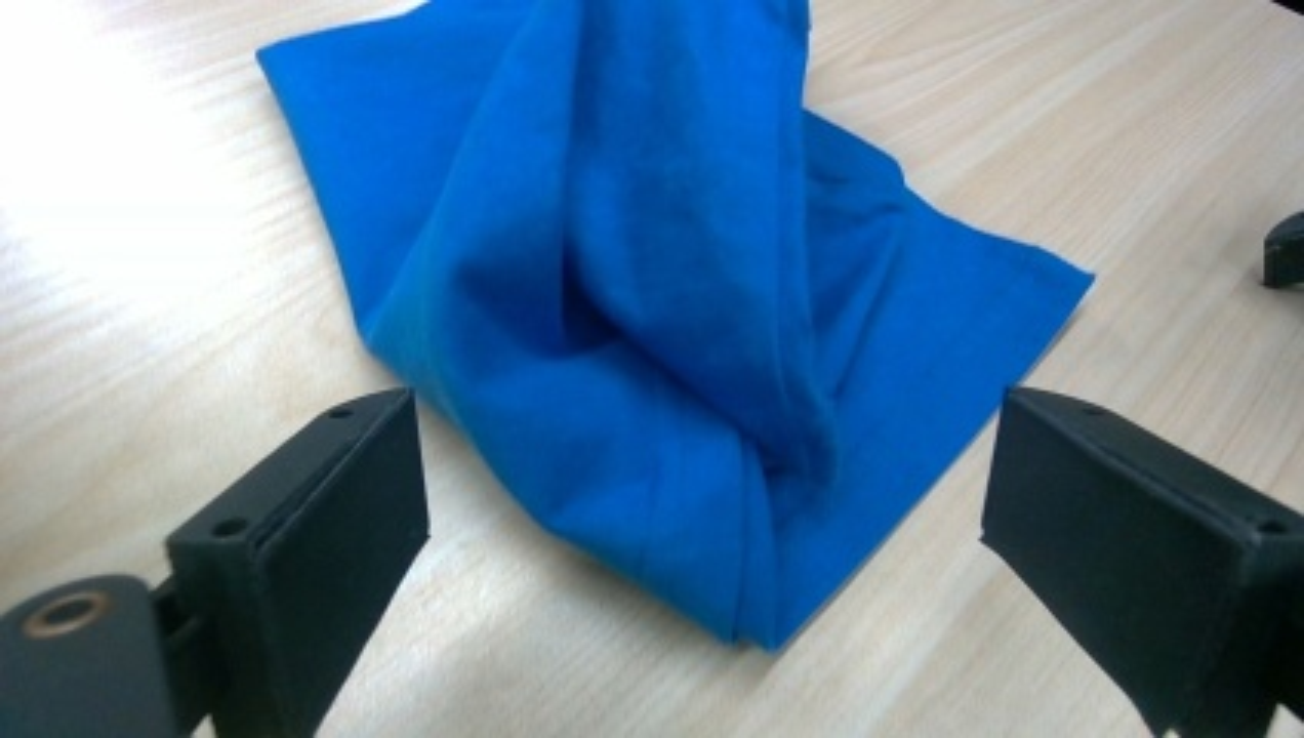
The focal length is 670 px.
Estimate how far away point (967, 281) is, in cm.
19.5
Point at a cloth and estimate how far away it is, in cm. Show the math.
Location: (662, 290)
Edges: (453, 419), (808, 52)
Size in pixels = √((808 - 453)² + (419 - 52)²) = 511 px
Real size ≈ 10.7 cm
Depth = focal length × real size / size in pixels = 670 × 10.7 / 511 = 14.0 cm
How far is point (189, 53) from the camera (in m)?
0.220
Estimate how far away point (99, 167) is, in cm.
18.9
